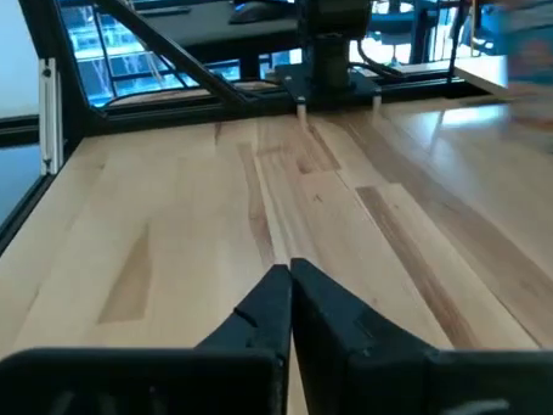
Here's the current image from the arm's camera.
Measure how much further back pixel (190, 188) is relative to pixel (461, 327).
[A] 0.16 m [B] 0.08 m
A
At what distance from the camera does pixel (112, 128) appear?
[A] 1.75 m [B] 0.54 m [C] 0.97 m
B
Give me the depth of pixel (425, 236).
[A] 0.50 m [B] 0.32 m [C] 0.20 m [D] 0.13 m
B
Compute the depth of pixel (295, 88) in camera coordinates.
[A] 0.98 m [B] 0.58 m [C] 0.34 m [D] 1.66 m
B
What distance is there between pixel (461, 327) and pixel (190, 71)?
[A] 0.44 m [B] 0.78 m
A
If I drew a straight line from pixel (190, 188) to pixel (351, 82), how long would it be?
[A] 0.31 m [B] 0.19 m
A
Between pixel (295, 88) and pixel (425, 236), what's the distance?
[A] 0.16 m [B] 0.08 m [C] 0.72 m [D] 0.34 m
D
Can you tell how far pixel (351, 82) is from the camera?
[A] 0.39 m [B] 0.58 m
B
